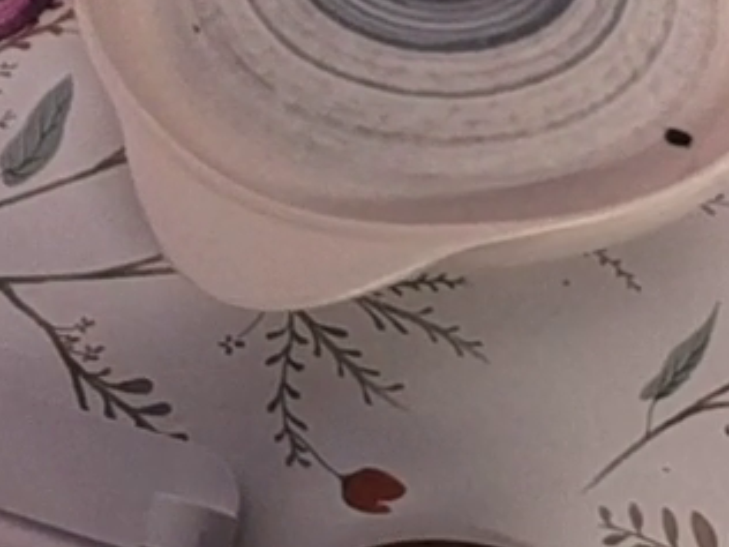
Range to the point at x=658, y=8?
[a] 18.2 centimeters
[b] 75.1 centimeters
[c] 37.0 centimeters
a
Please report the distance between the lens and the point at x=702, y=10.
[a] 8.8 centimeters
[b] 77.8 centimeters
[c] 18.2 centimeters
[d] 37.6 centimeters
c
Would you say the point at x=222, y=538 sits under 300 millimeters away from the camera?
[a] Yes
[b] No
a
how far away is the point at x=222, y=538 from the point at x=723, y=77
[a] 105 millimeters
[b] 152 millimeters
b
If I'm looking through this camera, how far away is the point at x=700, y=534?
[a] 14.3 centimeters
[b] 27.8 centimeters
a
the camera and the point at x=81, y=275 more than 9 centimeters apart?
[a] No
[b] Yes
b
